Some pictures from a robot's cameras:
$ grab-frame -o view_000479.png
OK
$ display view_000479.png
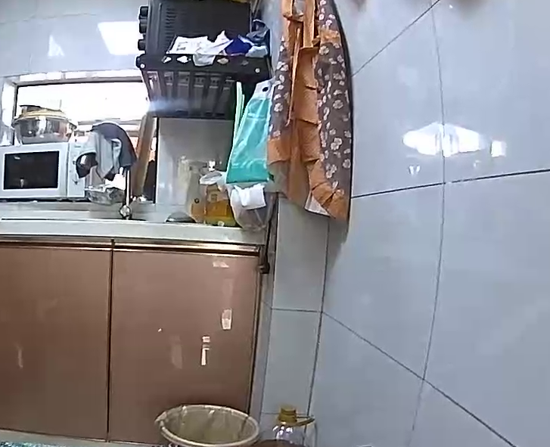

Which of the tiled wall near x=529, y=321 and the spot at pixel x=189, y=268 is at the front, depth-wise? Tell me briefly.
The tiled wall near x=529, y=321, it seems.
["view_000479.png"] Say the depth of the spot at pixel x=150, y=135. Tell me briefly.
About 190cm from the camera.
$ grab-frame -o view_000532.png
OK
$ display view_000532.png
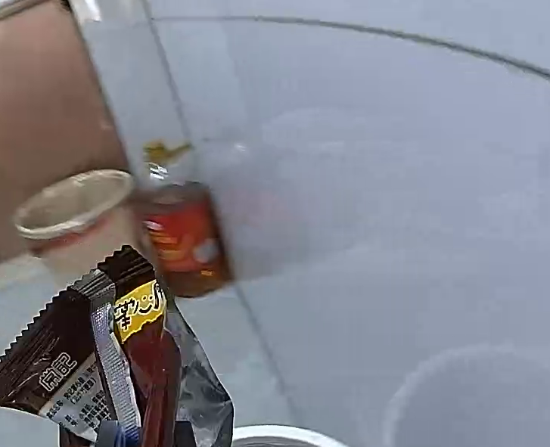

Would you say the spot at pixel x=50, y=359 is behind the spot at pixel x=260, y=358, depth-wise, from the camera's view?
Nope.
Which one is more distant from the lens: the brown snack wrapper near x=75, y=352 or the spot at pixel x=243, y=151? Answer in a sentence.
I'd go with the spot at pixel x=243, y=151.
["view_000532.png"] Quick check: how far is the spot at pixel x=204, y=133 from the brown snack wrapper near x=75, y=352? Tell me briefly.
69cm or so.
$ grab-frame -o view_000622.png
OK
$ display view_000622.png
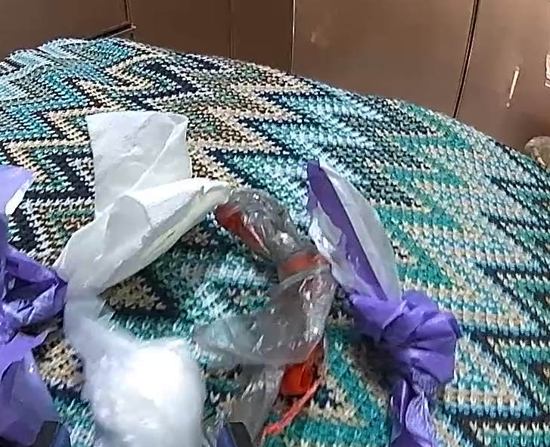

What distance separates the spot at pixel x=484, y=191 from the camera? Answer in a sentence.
The camera is 26cm from the spot at pixel x=484, y=191.
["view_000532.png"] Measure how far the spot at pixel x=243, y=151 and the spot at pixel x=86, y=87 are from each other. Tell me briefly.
~71cm
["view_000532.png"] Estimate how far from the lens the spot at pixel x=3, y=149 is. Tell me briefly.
Close to 104cm.
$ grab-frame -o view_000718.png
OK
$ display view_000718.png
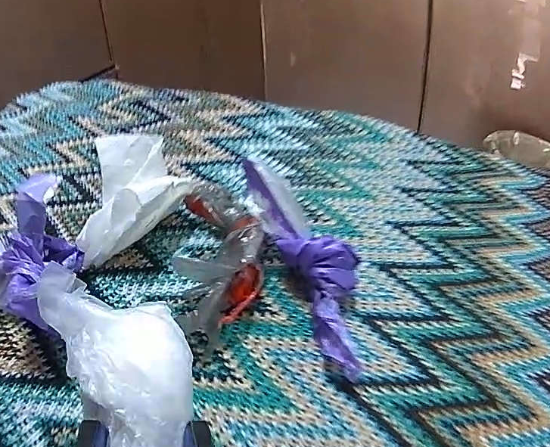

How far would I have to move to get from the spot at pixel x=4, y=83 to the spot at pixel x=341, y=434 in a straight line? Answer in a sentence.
The distance is about 60cm.
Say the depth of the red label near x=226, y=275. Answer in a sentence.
I'd estimate 21cm.
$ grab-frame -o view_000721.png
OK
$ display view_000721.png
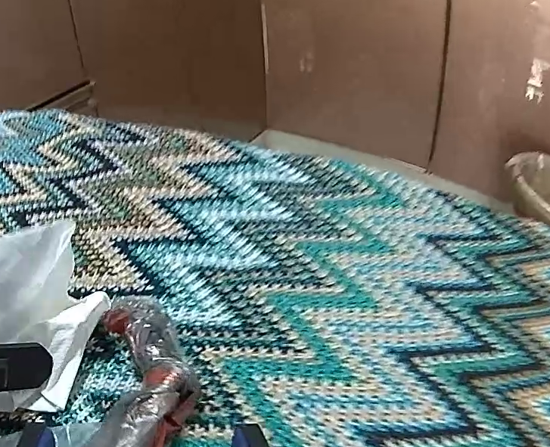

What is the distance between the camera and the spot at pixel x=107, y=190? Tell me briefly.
Roughly 29cm from the viewpoint.
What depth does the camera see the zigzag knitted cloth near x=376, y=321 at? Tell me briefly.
21cm from the camera.
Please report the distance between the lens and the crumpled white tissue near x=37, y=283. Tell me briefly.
Estimated at 16cm.
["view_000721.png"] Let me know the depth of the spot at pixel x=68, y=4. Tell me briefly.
56cm, roughly.
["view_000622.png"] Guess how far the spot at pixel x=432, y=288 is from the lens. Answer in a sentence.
I'd estimate 20cm.
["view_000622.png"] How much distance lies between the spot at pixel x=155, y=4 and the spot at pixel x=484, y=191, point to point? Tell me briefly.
Roughly 61cm.
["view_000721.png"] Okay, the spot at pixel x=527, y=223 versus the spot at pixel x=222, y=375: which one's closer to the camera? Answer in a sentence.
The spot at pixel x=222, y=375 is the nearer one.
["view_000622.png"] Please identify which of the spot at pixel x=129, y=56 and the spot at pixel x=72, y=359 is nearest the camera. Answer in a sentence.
The nearer one is the spot at pixel x=72, y=359.
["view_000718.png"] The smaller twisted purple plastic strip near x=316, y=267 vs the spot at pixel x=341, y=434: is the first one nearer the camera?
Nope.
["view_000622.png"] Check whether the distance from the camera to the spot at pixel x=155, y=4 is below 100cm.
Yep.
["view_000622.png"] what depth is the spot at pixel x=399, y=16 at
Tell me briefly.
Looks like 101cm.
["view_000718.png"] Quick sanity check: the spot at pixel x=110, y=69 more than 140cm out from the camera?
Nope.
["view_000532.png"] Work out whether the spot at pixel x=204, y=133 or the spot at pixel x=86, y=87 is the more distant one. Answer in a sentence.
The spot at pixel x=86, y=87 is farther.
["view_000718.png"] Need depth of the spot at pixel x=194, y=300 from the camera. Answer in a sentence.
I'd say 23cm.
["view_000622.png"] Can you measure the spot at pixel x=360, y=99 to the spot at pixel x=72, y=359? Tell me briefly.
approx 26cm
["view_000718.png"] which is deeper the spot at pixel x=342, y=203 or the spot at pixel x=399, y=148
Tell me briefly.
The spot at pixel x=399, y=148.
